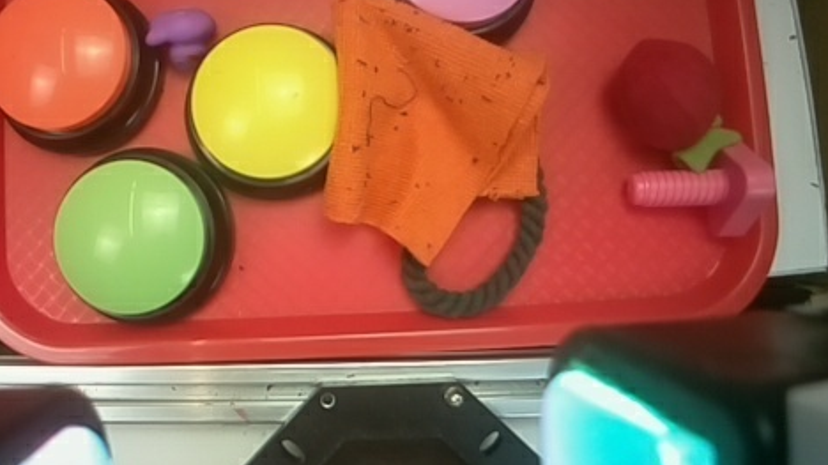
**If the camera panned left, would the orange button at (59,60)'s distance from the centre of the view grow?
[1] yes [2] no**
[2]

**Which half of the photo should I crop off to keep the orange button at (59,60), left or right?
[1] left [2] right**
[2]

